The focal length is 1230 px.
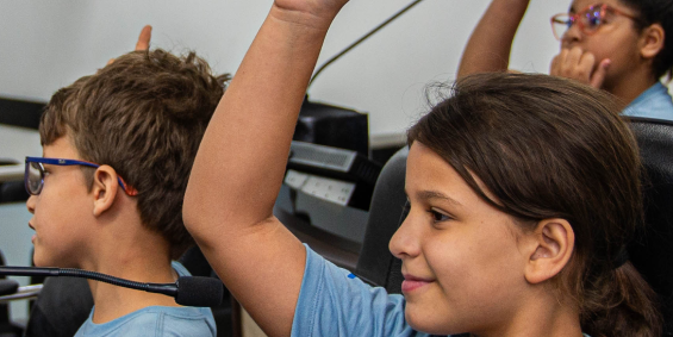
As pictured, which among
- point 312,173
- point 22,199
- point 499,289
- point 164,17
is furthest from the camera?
point 164,17

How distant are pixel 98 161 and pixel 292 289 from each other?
0.39 meters

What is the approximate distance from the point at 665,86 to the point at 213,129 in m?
1.57

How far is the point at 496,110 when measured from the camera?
3.75 feet

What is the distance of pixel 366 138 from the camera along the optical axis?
11.3ft

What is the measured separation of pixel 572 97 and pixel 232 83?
12.4 inches

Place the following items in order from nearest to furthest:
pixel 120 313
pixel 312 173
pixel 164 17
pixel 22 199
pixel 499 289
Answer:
pixel 499 289 → pixel 120 313 → pixel 312 173 → pixel 22 199 → pixel 164 17

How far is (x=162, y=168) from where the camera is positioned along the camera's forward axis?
1498 millimetres

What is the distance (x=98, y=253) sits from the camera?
1504mm

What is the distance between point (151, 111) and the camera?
1501 mm

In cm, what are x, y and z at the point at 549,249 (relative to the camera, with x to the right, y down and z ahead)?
(19, 7, 113)

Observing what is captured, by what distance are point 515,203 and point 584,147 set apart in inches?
3.2

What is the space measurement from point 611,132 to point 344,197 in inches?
67.6

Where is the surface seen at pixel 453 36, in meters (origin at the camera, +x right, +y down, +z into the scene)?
(0.45, -0.51, 4.88)

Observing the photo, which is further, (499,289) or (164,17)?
(164,17)

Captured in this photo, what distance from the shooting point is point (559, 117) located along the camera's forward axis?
3.72 ft

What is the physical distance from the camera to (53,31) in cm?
773

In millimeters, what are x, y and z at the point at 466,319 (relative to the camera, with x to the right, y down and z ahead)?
(115, 136, 1122)

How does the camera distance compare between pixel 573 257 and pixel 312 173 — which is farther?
pixel 312 173

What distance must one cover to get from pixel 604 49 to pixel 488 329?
5.20ft

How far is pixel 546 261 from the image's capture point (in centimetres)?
113

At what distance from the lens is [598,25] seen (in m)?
2.65

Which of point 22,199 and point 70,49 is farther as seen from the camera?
point 70,49
